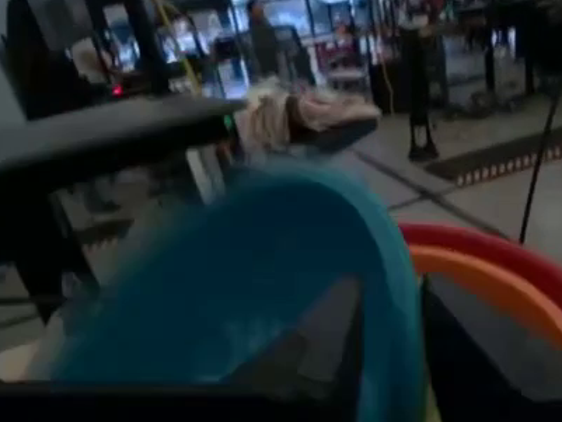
Pixel (473, 276) has a depth from the camera of 0.23 m.
The image puts pixel (516, 232) at a depth of 1.82 m.
Depth comparison of pixel (407, 159) and pixel (503, 394): the farther is pixel (407, 159).
In camera coordinates, pixel (275, 108) has a depth of 2.15 m.
The camera is separated from pixel (494, 41) by 3.45 m.
Looking through the camera, pixel (470, 314) is about 0.08 m away.
Pixel (503, 394) lies at a distance from pixel (516, 232) of about 2.01 m.
